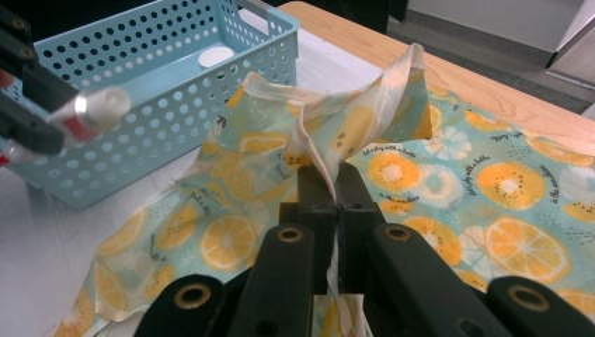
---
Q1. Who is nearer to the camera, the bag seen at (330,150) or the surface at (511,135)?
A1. the bag seen at (330,150)

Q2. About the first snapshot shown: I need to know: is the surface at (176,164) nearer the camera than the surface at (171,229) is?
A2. no

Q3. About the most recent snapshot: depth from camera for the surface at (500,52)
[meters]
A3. approx. 1.462 metres

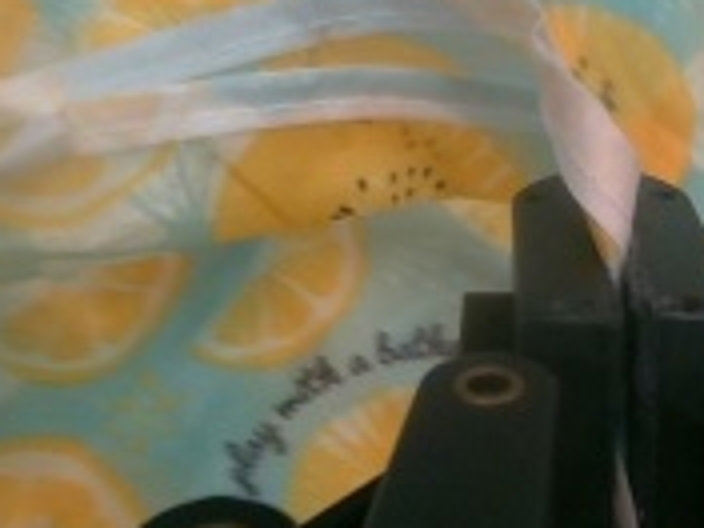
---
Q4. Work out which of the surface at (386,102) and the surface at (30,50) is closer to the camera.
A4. the surface at (386,102)

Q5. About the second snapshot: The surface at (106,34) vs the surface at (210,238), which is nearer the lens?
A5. the surface at (210,238)

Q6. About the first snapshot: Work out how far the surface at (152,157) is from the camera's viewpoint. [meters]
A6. approx. 0.303 metres

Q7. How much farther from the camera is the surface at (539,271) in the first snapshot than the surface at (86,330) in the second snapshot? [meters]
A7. 0.069 metres

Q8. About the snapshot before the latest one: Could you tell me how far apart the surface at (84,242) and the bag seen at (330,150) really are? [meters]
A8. approx. 0.269 metres

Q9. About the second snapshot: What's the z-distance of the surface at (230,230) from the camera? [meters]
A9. approx. 0.145 metres

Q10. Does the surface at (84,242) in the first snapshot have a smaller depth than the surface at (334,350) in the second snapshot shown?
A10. no

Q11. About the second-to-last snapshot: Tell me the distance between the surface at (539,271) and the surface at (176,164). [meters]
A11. approx. 0.324 metres

